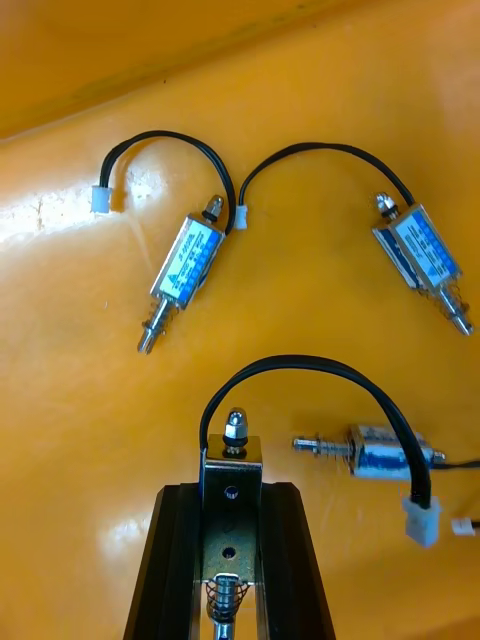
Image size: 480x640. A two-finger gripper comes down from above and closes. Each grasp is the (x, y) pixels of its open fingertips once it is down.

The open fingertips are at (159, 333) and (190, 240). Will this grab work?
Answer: No

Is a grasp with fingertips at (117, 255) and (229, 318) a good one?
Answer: Yes

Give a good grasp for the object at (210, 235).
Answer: [[129, 263], [218, 310]]

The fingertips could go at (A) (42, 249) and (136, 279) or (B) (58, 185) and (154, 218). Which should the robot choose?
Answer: B

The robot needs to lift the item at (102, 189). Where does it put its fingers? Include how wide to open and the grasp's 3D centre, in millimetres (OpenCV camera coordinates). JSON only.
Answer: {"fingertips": [[79, 184], [138, 200]], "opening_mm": 21, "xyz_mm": [-42, -41, 137]}

